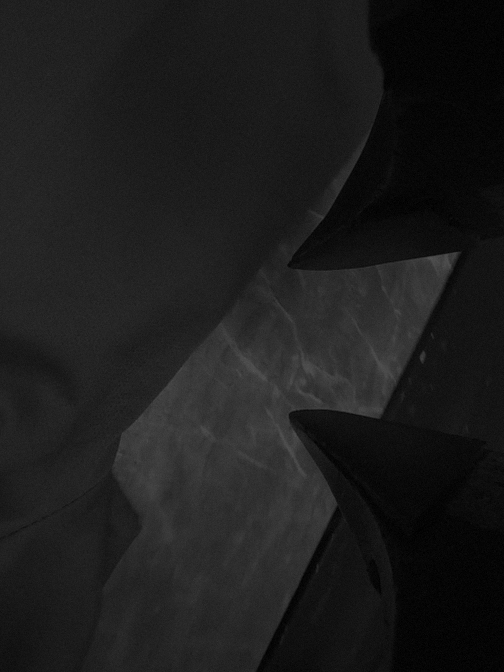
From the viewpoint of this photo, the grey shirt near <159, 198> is 16 centimetres away.
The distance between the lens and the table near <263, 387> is 20 centimetres.
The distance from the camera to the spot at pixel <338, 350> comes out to 21 centimetres.
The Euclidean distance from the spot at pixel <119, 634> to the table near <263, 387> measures 14 centimetres.
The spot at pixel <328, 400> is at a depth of 22 centimetres.
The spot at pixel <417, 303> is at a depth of 23 centimetres.
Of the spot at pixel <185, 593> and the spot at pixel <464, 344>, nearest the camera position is the spot at pixel <185, 593>.
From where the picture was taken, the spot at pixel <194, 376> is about 18 centimetres away.
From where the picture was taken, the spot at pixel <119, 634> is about 19 centimetres away.
